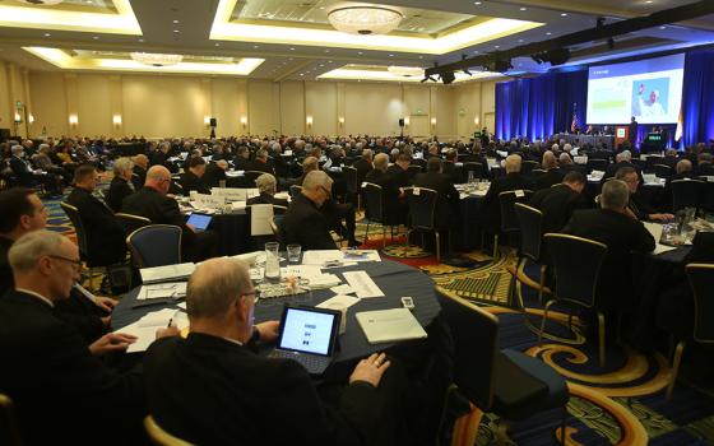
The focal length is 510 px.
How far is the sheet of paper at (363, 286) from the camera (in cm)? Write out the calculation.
Edges: (342, 273), (384, 295)
Physical size ≈ 26.3 cm
Size in the image = √((384 - 342)² + (295 - 273)²) = 47 px
Depth = focal length · physical size / size in the image = 510 · 26.3 / 47 = 285.4 cm
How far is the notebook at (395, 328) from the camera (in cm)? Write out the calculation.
Edges: (355, 314), (427, 335)
Physical size ≈ 33.1 cm
Size in the image = √((427 - 355)² + (335 - 314)²) = 75 px
Depth = focal length · physical size / size in the image = 510 · 33.1 / 75 = 225.1 cm
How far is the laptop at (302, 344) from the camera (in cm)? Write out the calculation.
Edges: (329, 309), (312, 374)
Physical size ≈ 27.6 cm
Size in the image = √((329 - 312)² + (374 - 309)²) = 67 px
Depth = focal length · physical size / size in the image = 510 · 27.6 / 67 = 210.1 cm
